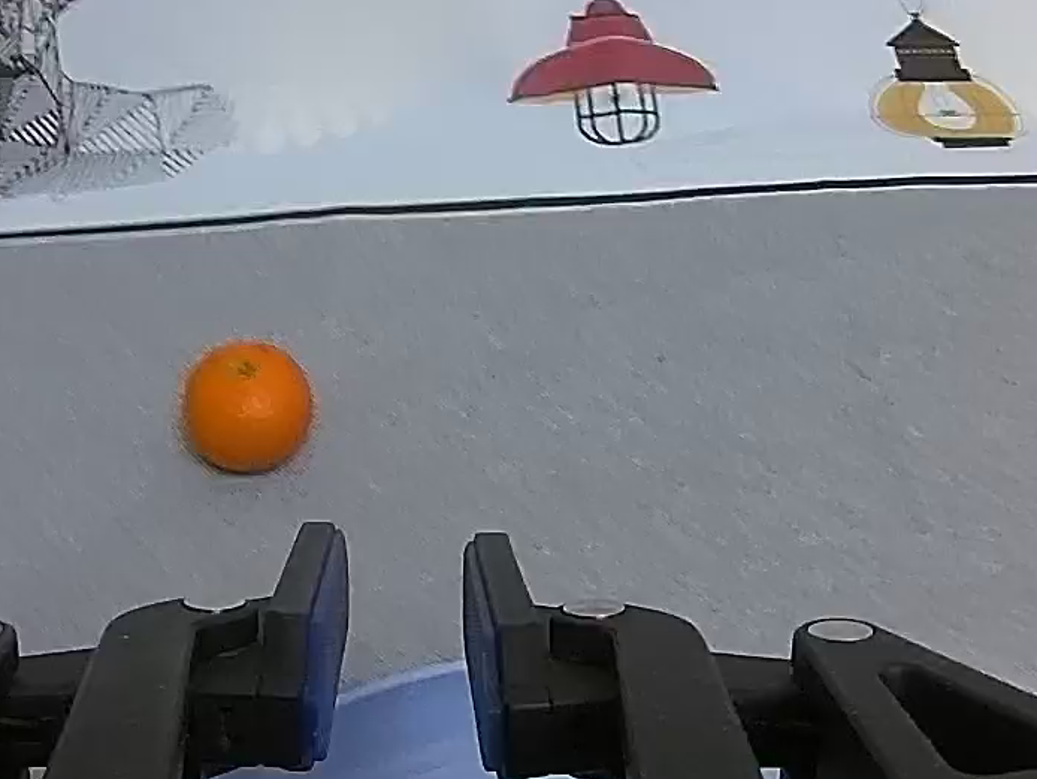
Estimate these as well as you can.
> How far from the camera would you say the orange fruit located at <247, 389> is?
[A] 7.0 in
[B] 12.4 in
B
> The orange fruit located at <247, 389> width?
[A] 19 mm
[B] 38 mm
B
